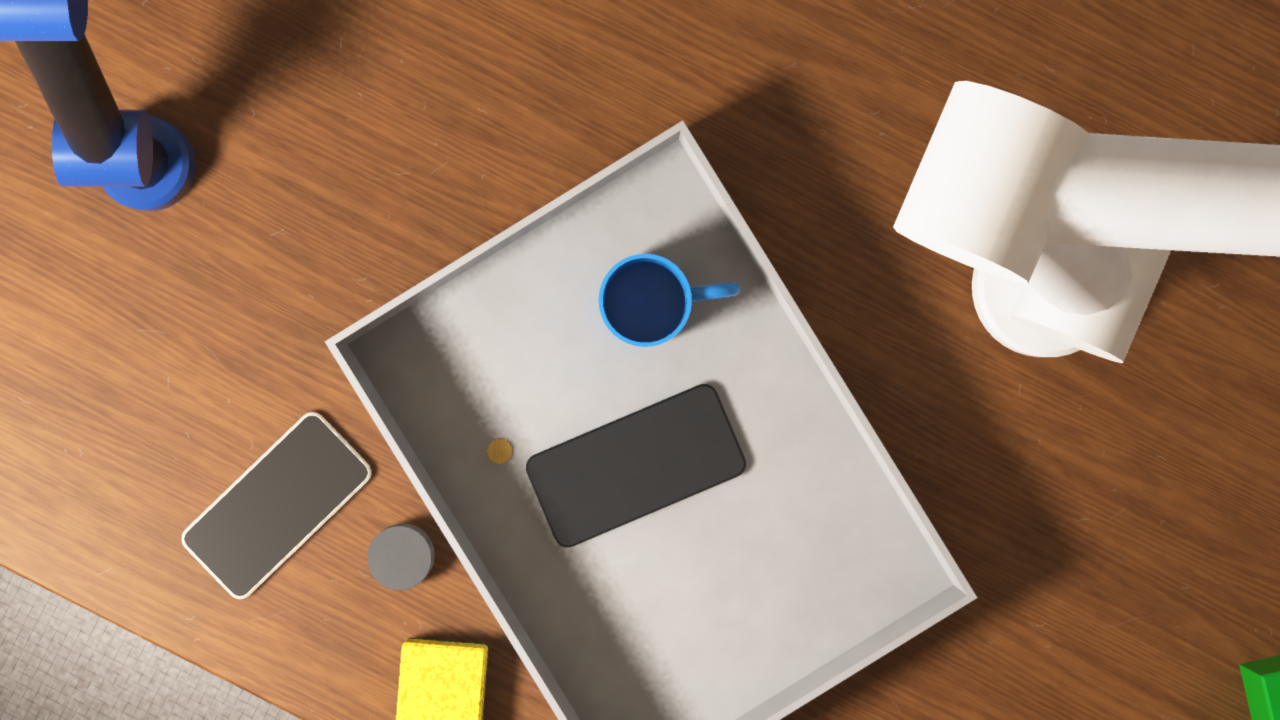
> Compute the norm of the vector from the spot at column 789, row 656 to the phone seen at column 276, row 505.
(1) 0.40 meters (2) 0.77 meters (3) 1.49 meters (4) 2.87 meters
1
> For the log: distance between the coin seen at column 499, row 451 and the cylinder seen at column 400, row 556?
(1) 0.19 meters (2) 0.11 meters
2
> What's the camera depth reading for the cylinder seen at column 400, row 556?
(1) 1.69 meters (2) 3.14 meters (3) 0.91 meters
1
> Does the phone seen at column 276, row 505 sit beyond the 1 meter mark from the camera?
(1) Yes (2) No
1
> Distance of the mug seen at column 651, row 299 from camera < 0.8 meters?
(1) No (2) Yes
1
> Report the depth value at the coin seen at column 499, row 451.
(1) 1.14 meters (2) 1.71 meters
2
